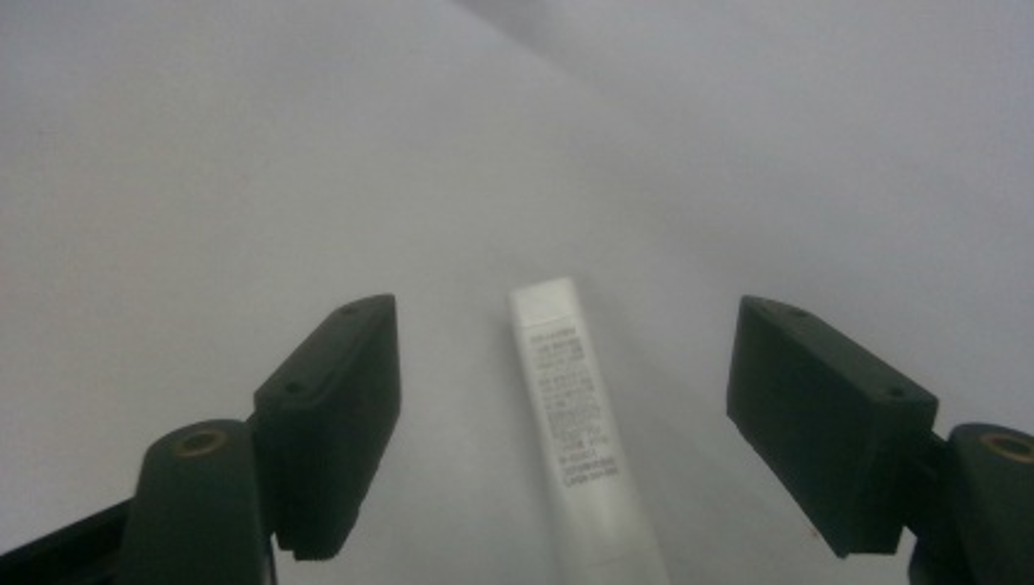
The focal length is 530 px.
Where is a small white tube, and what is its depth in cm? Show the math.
Position in the image: (606, 530)
Opposite edges: (542, 452), (616, 429)
Apparent size = √((616 - 542)² + (452 - 429)²) = 77 px
Physical size ≈ 1.9 cm
Depth = focal length × physical size / apparent size = 530 × 1.9 / 77 = 13.1 cm
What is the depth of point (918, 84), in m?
0.178
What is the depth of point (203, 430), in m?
0.066
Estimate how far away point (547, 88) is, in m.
0.191
